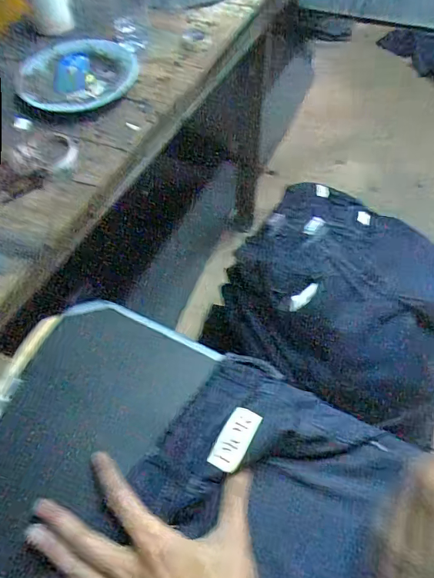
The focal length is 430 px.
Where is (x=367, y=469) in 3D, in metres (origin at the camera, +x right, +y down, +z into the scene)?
(0.129, 0.154, 0.370)

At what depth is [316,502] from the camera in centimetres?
36.3

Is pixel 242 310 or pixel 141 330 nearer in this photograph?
pixel 141 330

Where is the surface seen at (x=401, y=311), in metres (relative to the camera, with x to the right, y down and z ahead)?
(0.387, 0.048, 0.909)

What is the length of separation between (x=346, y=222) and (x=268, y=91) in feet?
2.145

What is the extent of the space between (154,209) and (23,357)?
0.438m

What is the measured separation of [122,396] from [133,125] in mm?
472

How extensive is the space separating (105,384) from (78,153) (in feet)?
1.326

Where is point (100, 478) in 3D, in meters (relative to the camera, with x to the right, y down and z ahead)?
(-0.096, 0.156, 0.356)

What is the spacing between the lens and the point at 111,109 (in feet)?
2.333

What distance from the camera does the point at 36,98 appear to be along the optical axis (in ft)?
2.304

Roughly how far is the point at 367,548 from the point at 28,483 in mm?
284

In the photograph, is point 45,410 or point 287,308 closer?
point 45,410

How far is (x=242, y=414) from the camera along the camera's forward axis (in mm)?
359

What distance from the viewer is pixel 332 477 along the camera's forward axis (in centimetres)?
36.8

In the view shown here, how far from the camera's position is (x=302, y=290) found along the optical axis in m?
0.905

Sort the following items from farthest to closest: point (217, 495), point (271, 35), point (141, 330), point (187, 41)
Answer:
1. point (271, 35)
2. point (187, 41)
3. point (141, 330)
4. point (217, 495)

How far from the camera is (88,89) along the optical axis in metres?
0.738

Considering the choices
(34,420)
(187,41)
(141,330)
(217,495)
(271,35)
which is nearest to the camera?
(217,495)

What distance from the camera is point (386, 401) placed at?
3.003 ft

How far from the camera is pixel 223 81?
3.836 feet

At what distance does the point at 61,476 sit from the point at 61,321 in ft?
0.513
